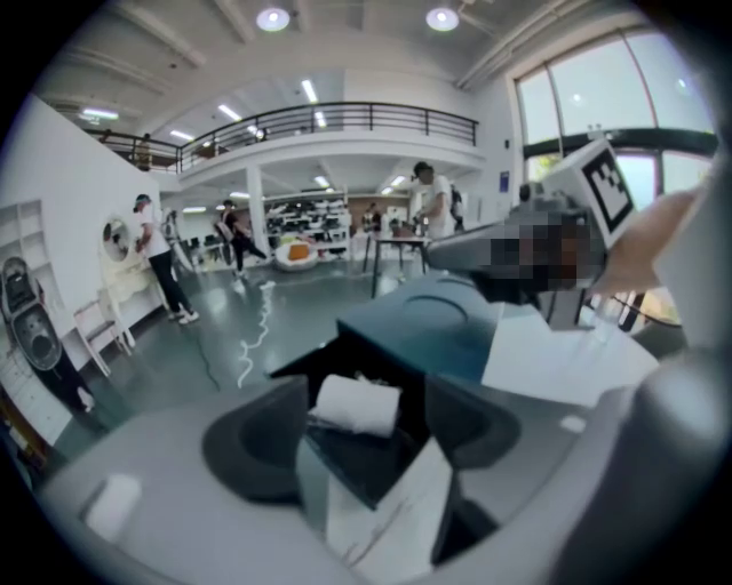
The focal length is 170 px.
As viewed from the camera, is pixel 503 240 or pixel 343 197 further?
pixel 343 197

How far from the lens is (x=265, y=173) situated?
3.785 meters

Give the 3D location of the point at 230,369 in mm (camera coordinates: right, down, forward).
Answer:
(-1000, 558, 1008)

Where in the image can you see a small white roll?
(357, 406)

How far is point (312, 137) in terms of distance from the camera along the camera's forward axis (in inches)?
100.69

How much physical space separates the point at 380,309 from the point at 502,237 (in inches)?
5.91

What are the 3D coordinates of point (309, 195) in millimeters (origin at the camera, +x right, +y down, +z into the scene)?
(-1272, -2148, 3393)

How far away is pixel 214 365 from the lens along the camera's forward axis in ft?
3.365

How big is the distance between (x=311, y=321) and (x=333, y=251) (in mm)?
3102

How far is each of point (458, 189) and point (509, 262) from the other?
5.653 metres

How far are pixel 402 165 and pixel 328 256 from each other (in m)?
3.146

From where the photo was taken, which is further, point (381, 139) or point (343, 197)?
point (343, 197)

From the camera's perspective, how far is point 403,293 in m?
0.252

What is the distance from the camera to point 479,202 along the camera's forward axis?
133.51 inches

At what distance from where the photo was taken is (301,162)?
3.479 metres

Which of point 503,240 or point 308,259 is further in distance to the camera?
point 308,259

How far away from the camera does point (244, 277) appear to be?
3145 mm

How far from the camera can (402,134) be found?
262.2cm
